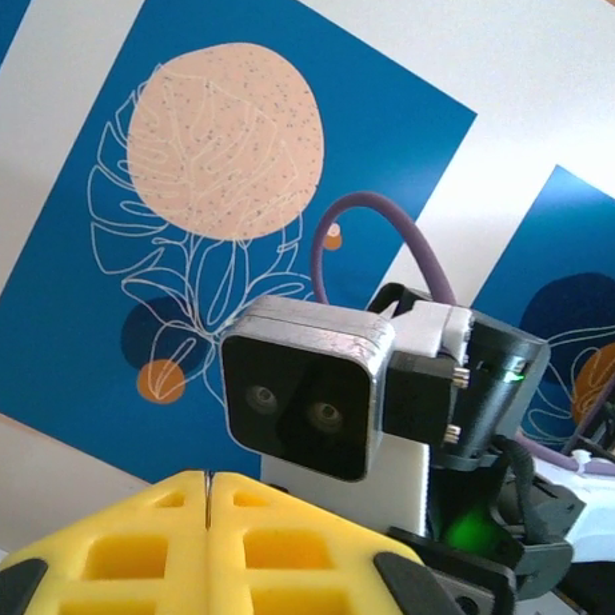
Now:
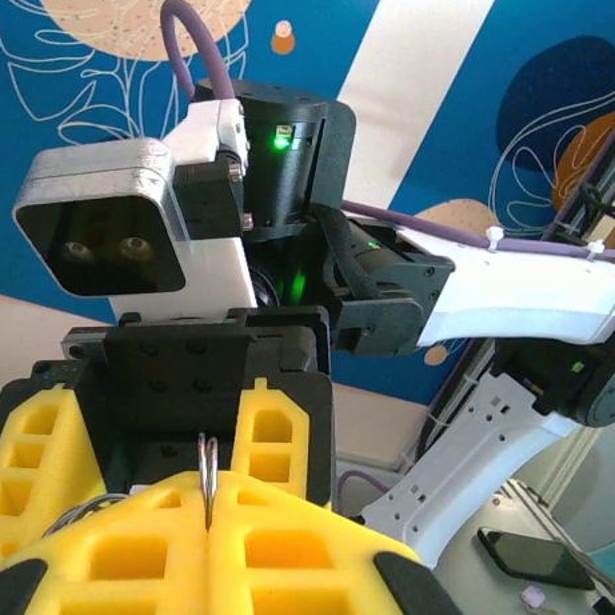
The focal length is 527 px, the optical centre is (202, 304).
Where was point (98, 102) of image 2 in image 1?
[162, 265]
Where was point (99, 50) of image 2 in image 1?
[172, 223]
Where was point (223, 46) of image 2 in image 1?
[279, 236]
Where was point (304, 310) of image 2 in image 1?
moved
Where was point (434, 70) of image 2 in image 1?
[462, 281]
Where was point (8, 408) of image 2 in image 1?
moved
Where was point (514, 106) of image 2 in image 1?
[533, 322]
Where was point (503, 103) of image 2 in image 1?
[524, 318]
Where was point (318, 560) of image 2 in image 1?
on the gripper
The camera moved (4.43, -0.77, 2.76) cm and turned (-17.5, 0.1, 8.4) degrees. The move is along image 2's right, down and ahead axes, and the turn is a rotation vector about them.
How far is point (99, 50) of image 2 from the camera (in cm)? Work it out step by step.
Match in image 1: (172, 223)
Lens distortion: small
Without the rotation = (172, 223) rotated by (17.5, -0.1, -8.4) degrees = (143, 51)
Parallax in x = 143 - 99 = 44 px
Pixels from centre = 143 - 202 = -59 px
Depth = (focal length * move right - pixels from centre * move ahead) / parallax = (527 * 4.43 - (-59) * 2.76) / 44 = (2334.61 - (-162.84)) / 44 = 2497.45 / 44 = 56.8 cm
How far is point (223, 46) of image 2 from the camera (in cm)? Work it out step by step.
Match in image 1: (279, 236)
Lens distortion: small
Without the rotation = (279, 236) rotated by (17.5, -0.1, -8.4) degrees = (261, 48)
Parallax in x = 261 - 223 = 38 px
Pixels from centre = 261 - 202 = 59 px
Depth = (focal length * move right - pixels from centre * move ahead) / parallax = (527 * 4.43 - 59 * 2.76) / 38 = (2334.61 - 162.84) / 38 = 2171.77 / 38 = 57.2 cm
